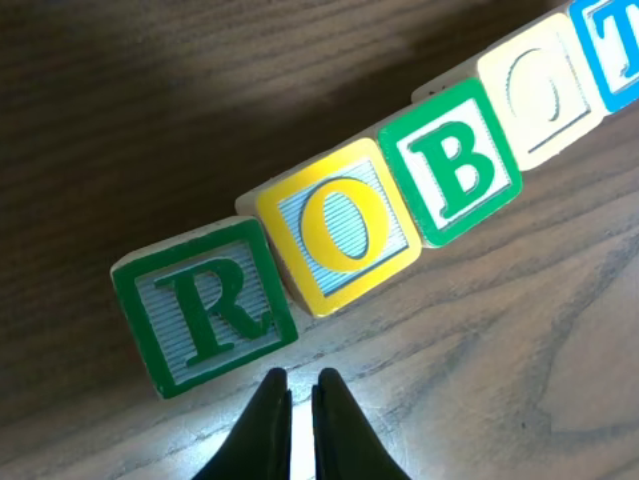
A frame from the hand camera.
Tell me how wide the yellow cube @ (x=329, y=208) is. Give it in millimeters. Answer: Probably around 30 millimeters.
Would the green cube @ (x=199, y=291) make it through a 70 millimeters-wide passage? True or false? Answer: True.
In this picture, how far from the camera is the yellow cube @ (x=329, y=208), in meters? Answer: Depth: 0.090 meters.
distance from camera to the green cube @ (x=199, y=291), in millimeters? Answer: 84 millimeters.
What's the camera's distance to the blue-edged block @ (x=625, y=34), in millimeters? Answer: Depth: 109 millimeters.
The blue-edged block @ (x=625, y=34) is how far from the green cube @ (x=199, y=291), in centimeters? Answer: Looks like 12.2 centimeters.
